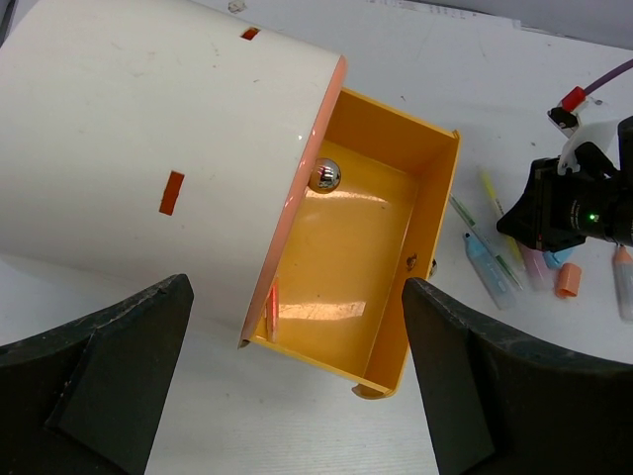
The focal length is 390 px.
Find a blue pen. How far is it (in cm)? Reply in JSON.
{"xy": [480, 257], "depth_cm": 48.6}
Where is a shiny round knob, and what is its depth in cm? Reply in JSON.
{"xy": [326, 172], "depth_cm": 24.5}
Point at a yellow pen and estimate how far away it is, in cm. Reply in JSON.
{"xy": [487, 180], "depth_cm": 53.0}
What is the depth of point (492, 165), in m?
0.538
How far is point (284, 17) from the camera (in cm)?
55.0
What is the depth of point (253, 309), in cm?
22.1
